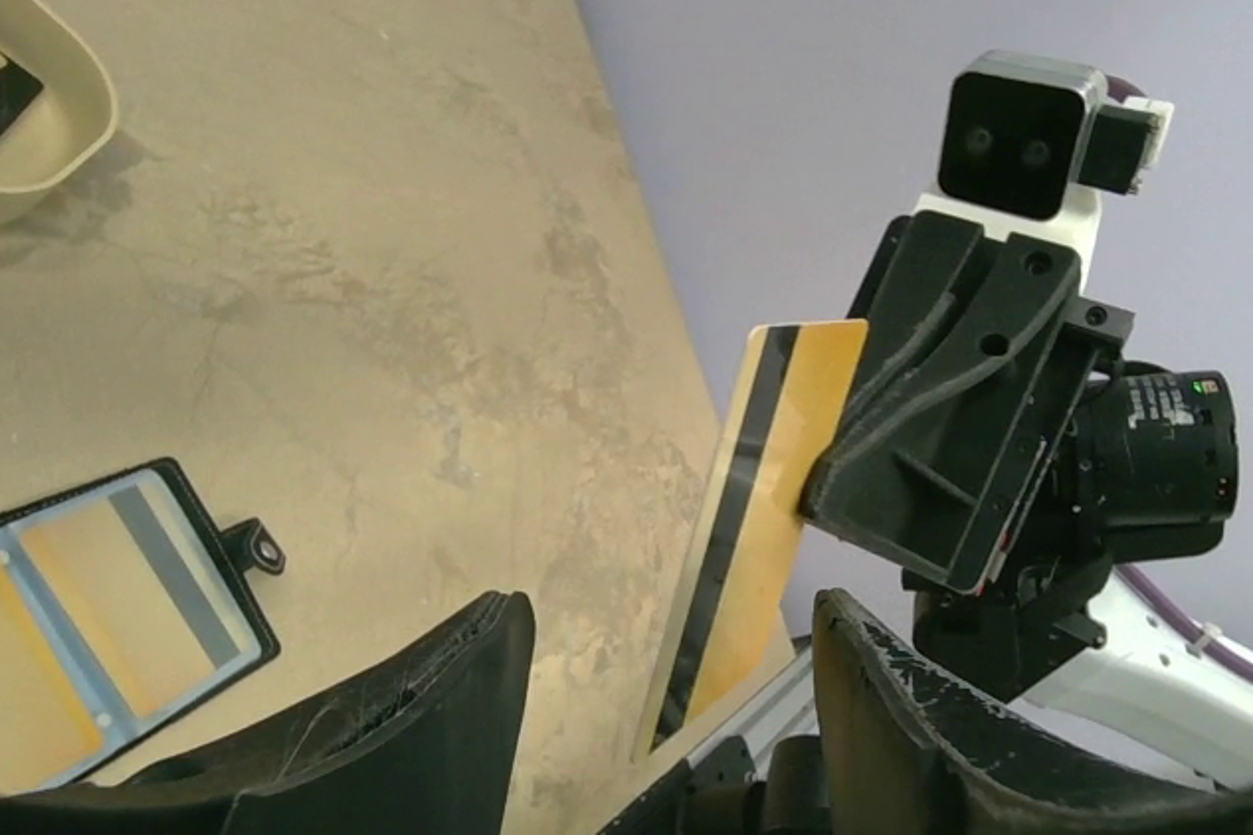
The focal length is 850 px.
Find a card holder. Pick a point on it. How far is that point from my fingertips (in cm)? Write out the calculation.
Where the fingertips would meet: at (668, 609), depth: about 14.8 cm
Card holder: at (62, 620), depth: about 32.1 cm
Ahead = object depth - fingertip depth = 32.1 - 14.8 = 17.3 cm
Right of the fingertips: about -24.1 cm
Down from the fingertips: about 3.4 cm
Total distance = sqrt(ahead^2 + right^2 + down^2) = sqrt(17.3^2 + (-24.1)^2 + 3.4^2) = 29.9 cm
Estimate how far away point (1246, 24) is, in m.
0.60
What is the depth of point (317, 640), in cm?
41.8
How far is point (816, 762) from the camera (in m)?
0.54
